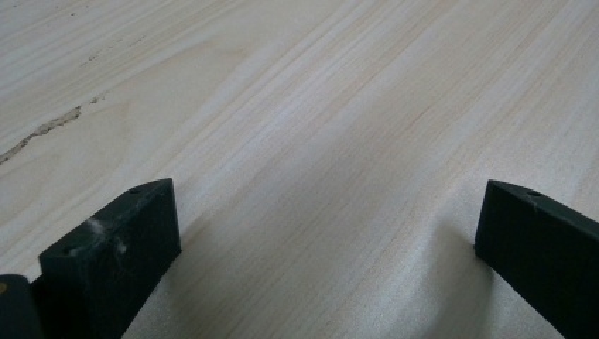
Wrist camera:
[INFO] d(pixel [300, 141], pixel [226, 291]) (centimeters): 5.9
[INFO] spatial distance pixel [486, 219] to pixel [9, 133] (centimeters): 17.4
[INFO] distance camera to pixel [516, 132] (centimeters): 12.1
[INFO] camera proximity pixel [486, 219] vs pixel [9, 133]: pixel [486, 219]
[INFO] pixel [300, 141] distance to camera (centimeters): 11.9
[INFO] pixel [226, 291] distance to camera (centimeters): 9.7
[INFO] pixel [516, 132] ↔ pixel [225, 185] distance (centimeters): 11.5
